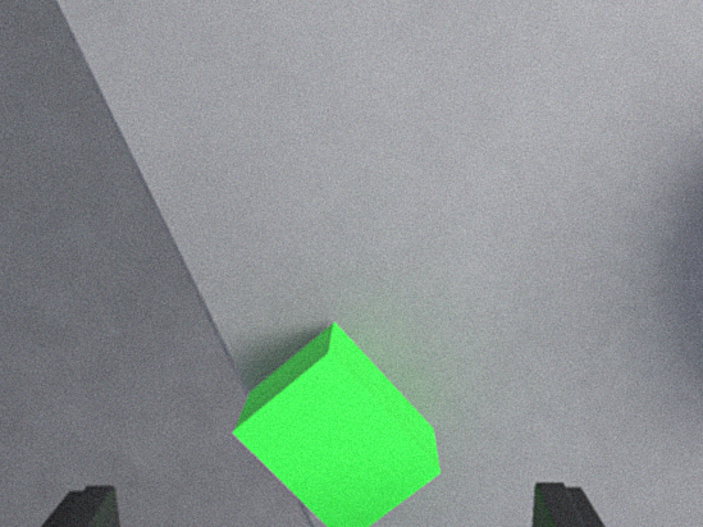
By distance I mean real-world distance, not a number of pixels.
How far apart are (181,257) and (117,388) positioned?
0.91 m

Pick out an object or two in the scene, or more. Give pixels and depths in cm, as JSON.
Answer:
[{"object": "block", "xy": [338, 434], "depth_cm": 17.4}]

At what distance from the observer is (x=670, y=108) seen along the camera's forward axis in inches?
6.89

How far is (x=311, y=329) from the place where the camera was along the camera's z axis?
19.3cm

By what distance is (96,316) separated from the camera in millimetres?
1002

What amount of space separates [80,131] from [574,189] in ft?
2.88

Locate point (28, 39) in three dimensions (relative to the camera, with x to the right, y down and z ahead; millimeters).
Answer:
(-410, -285, 914)

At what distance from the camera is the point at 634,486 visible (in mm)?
201

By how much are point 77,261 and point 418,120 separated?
35.32 inches

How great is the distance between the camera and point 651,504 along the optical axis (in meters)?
0.20

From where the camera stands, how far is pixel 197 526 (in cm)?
107.9

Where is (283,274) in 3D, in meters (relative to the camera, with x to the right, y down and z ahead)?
(-0.018, 0.003, 0.189)

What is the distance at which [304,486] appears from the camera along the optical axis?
17.8 cm

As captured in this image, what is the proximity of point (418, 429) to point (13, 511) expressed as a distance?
1.09 metres

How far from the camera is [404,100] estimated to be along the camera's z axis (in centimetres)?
17.7

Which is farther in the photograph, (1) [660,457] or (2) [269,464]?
(1) [660,457]
